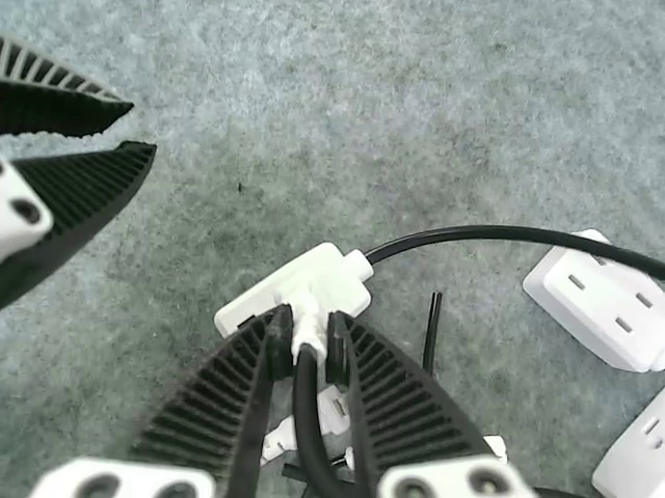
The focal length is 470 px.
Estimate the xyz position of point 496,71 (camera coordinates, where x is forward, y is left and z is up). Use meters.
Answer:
(0.190, -0.062, 0.072)

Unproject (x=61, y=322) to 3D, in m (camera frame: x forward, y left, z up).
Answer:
(0.160, 0.096, -0.025)

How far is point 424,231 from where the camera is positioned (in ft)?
0.581

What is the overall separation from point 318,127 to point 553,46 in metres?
0.105

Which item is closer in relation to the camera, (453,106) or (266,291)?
(266,291)

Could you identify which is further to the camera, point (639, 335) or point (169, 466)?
point (639, 335)

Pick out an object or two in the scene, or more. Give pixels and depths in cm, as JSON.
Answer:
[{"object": "white two-prong plug", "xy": [309, 334], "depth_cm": 12.0}, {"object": "grey carpet", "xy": [436, 125], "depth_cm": 18.4}, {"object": "white outlet socket", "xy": [293, 292], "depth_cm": 15.0}]

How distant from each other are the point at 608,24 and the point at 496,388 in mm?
160

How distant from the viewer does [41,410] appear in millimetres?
156

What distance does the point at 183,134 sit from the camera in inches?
6.80

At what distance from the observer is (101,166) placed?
4.15 inches

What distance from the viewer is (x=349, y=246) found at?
173 millimetres

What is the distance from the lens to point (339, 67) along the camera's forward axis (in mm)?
182

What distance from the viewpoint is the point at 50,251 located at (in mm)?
87

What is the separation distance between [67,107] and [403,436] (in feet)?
0.335

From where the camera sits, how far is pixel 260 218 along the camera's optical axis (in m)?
0.171

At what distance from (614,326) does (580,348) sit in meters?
0.021

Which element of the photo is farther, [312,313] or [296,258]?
[296,258]
